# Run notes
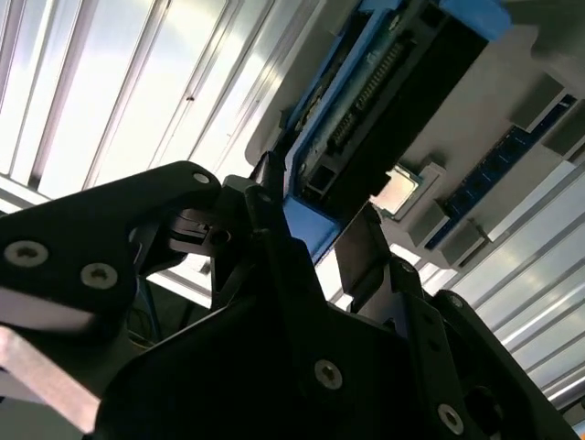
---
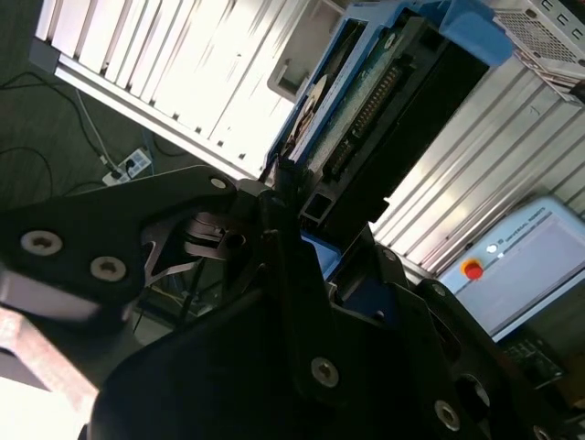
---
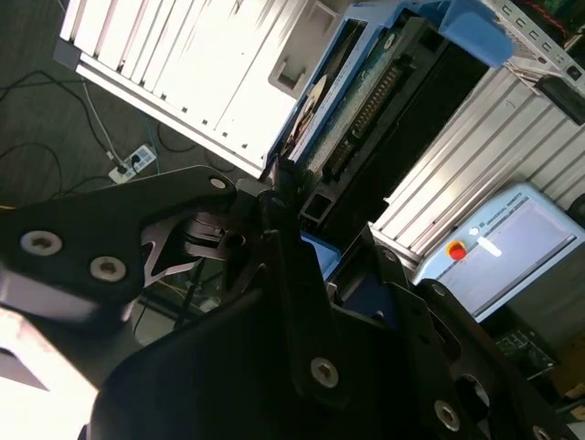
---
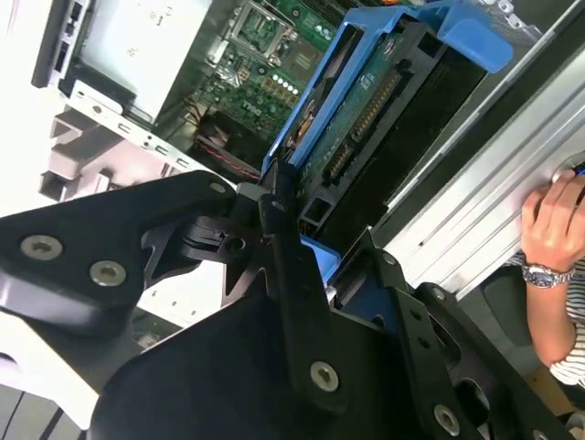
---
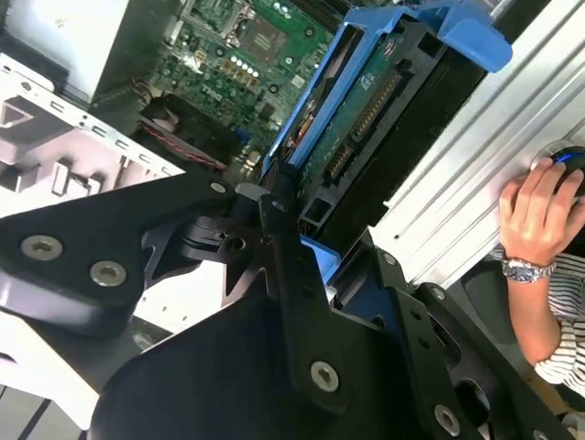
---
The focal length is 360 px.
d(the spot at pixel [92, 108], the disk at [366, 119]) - 295 mm.
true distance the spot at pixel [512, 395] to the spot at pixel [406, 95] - 87 mm.
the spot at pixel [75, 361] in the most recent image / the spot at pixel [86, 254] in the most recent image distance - 20 mm.
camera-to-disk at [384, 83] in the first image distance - 109 mm.
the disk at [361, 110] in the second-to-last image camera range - 119 mm.
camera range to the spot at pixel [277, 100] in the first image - 252 mm.
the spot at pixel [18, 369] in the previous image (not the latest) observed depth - 71 mm.
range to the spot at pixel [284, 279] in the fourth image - 85 mm.
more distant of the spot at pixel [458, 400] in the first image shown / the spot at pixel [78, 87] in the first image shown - The spot at pixel [78, 87] in the first image shown.
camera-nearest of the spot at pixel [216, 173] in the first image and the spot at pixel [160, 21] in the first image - The spot at pixel [160, 21] in the first image.
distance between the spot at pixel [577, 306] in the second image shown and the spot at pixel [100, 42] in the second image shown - 2341 mm.
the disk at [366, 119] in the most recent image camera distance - 117 mm.
